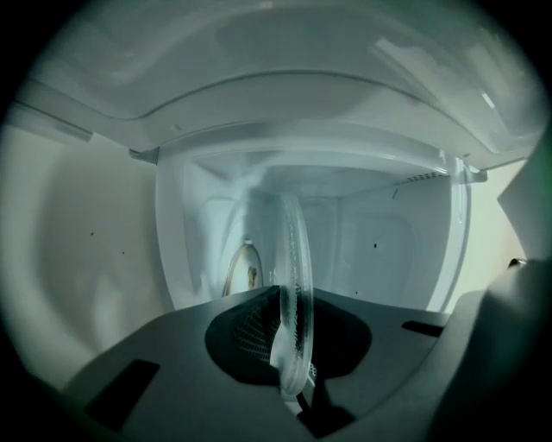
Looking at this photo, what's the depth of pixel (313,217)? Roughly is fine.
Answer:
249 millimeters
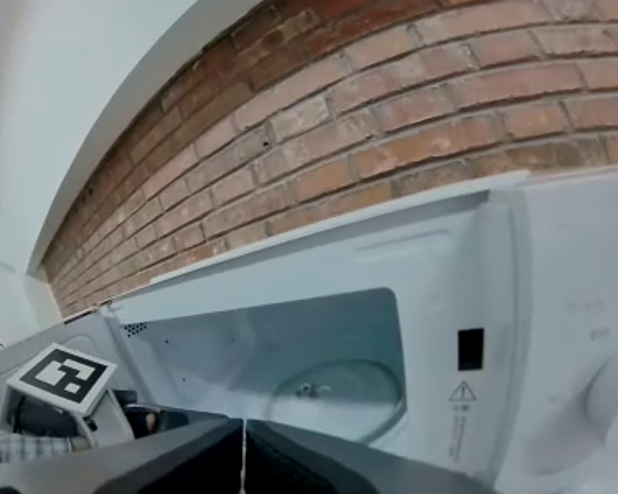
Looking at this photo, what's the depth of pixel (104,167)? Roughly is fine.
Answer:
664 millimeters
